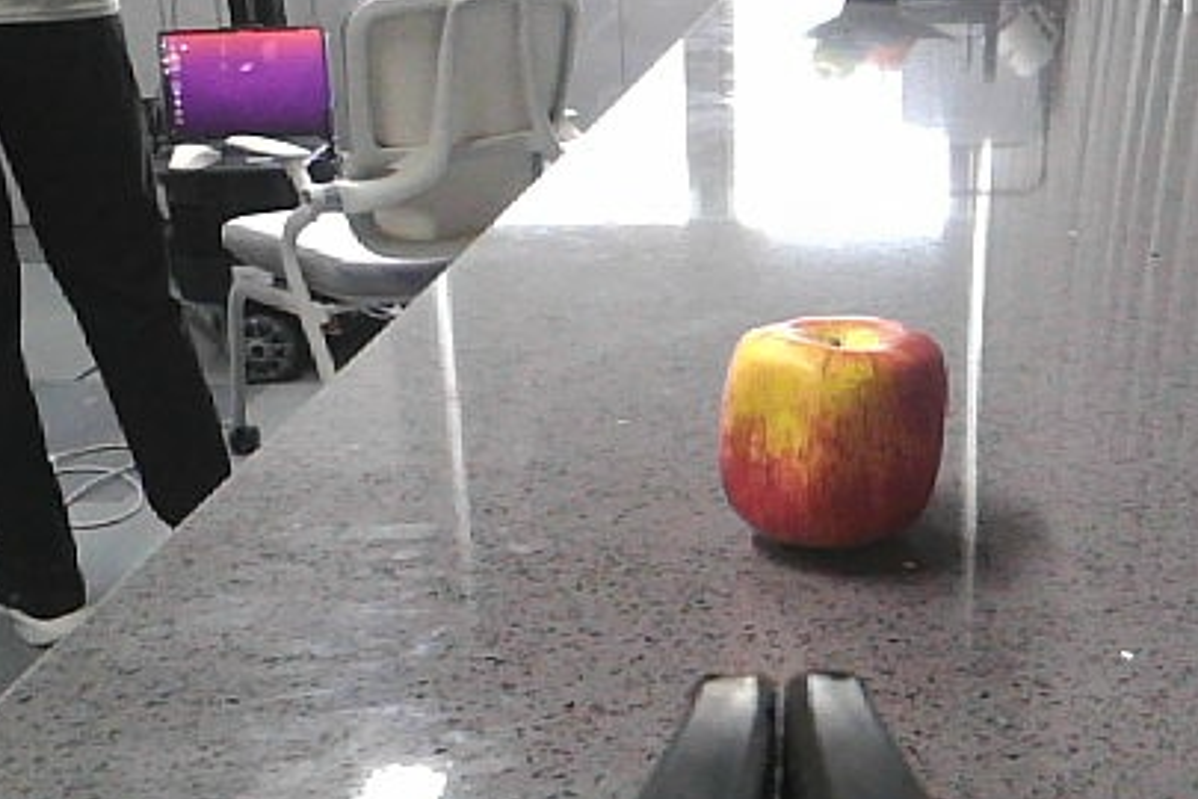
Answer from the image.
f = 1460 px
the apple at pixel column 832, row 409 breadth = 0.065 meters
